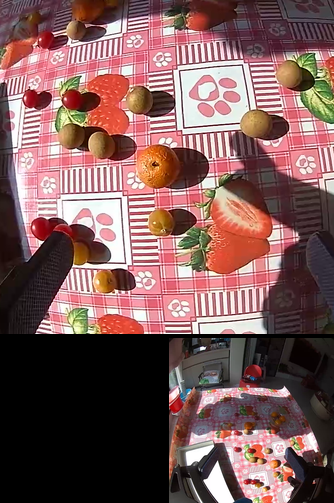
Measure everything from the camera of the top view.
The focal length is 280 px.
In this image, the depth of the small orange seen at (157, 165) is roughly 8.7 in.
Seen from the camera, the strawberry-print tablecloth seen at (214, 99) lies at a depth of 10.3 in.
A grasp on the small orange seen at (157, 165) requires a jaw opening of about 1.4 in.
